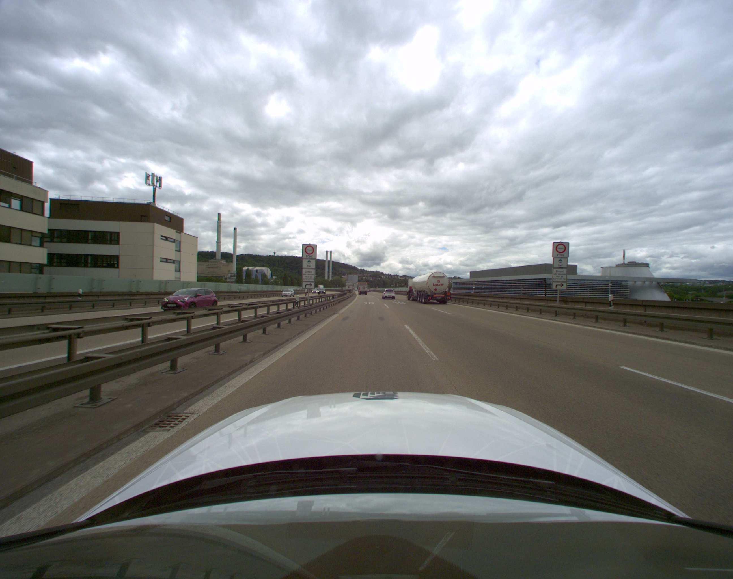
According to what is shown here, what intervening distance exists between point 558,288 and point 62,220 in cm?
7104

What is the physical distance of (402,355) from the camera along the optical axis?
21.2ft

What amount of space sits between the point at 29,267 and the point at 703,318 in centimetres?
6142

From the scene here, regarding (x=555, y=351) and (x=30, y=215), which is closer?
(x=555, y=351)

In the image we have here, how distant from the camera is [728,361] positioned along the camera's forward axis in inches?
226

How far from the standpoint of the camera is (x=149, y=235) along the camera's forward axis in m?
48.0

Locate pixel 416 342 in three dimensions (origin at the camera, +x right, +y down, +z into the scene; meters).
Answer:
(1.32, 1.57, 8.05)

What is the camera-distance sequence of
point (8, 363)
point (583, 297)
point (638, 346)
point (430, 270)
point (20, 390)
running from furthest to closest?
point (430, 270) > point (583, 297) > point (638, 346) > point (8, 363) > point (20, 390)

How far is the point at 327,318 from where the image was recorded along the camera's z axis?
1520 cm

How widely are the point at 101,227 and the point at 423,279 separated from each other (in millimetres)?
55663

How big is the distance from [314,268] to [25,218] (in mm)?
46269

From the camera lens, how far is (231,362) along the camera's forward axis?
5.57 meters

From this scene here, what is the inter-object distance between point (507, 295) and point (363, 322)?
14.1m

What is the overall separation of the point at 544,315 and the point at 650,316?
5808mm

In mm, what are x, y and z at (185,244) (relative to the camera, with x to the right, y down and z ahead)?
(-39503, -9205, 58260)

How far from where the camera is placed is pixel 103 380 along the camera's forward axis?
126 inches

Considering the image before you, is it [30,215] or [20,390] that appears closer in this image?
[20,390]

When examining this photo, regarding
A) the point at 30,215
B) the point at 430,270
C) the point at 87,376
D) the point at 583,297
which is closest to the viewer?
the point at 87,376

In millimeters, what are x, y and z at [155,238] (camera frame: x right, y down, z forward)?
(-38349, -8716, 48702)

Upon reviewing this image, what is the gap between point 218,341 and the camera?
219 inches

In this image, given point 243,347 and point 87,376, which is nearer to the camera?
point 87,376

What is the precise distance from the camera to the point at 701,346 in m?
7.25

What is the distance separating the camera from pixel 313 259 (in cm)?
1623
